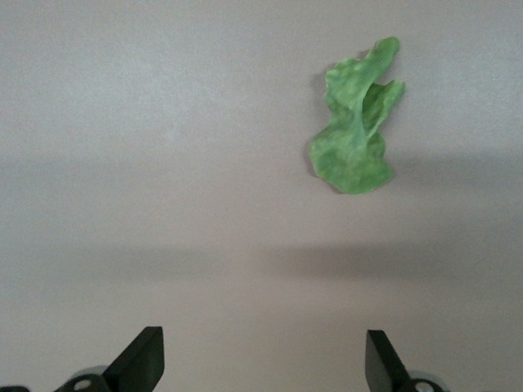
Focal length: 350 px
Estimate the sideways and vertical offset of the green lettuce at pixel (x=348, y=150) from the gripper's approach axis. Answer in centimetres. To center the green lettuce at pixel (x=348, y=150) on the tool axis, the gripper moves 5.9 cm to the right and 10.5 cm up.
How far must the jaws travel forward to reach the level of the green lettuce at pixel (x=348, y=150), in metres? The green lettuce at pixel (x=348, y=150) is 0.118 m ahead.
